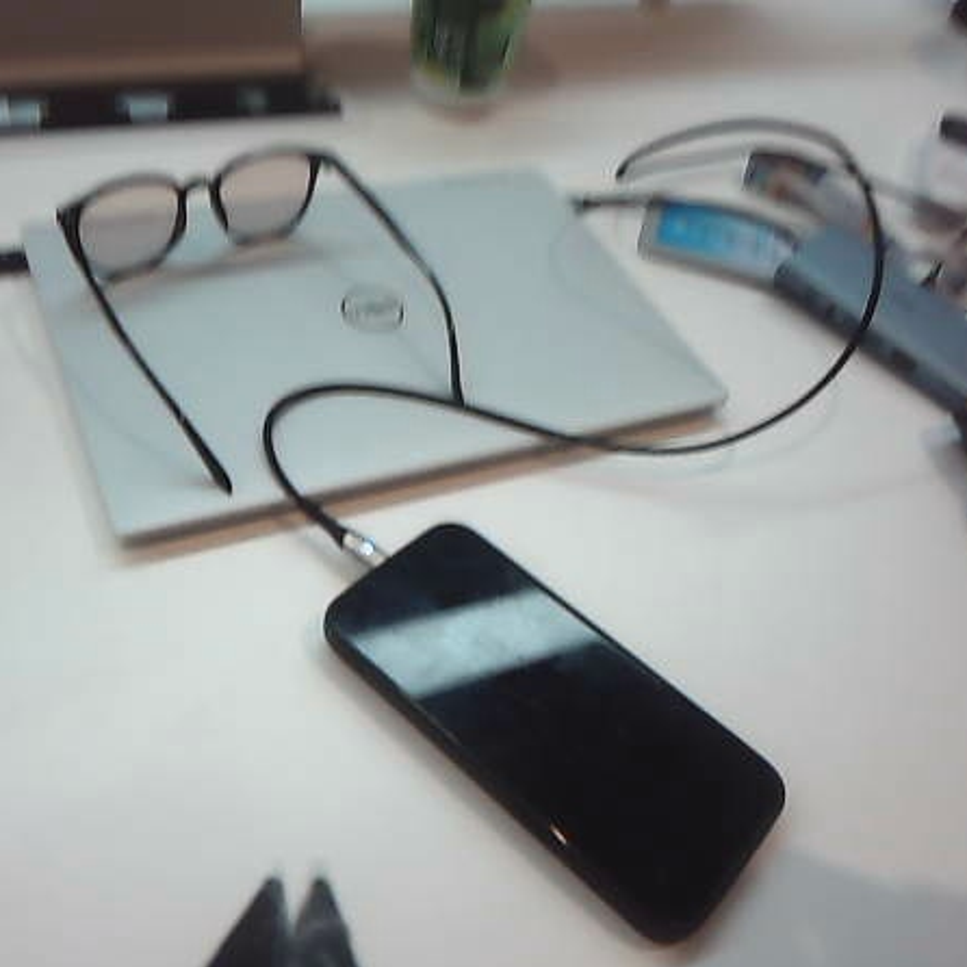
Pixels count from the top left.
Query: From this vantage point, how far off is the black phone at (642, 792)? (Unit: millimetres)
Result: The distance between the lens and the black phone at (642, 792) is 335 mm.
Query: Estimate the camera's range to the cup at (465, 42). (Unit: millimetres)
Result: Relative to the camera, the cup at (465, 42) sits at a depth of 602 mm.
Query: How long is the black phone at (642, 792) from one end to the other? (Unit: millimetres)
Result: A ruler laid along the black phone at (642, 792) would read about 163 mm.
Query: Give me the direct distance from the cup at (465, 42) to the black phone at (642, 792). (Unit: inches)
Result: The cup at (465, 42) and the black phone at (642, 792) are 18.5 in apart.
